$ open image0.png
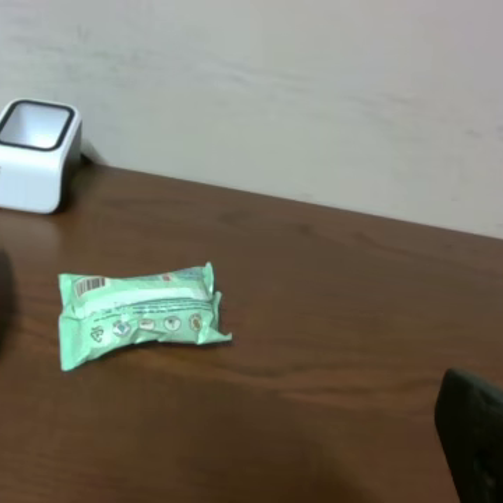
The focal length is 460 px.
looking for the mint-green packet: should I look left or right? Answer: Left
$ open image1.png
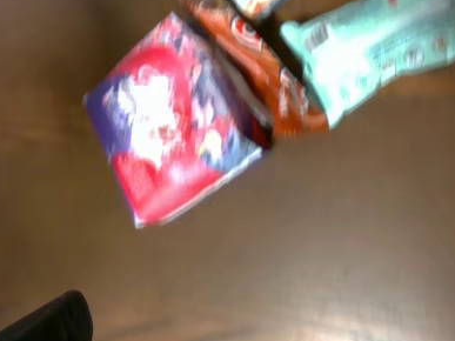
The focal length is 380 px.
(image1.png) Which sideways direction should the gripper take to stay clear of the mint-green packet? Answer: Left
